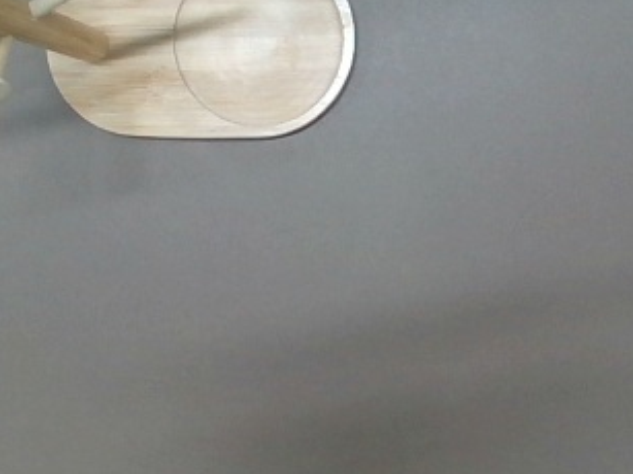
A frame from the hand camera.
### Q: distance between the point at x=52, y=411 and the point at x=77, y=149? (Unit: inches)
8 inches

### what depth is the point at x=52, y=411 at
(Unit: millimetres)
611 millimetres

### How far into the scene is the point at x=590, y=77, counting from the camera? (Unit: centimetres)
54 centimetres

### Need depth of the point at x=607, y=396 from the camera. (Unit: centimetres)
57 centimetres

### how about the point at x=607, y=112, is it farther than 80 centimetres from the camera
no

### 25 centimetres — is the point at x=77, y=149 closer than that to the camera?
no

